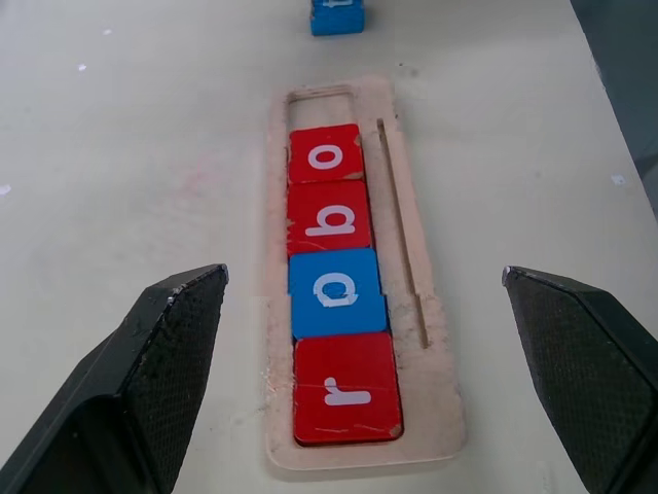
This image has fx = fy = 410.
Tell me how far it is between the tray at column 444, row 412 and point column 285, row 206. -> 9.7 centimeters
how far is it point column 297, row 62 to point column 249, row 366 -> 16.2 centimeters
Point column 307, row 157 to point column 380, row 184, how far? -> 3.4 centimeters
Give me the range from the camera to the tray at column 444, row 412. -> 12.2 centimeters
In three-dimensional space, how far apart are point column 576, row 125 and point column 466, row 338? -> 11.8 centimeters
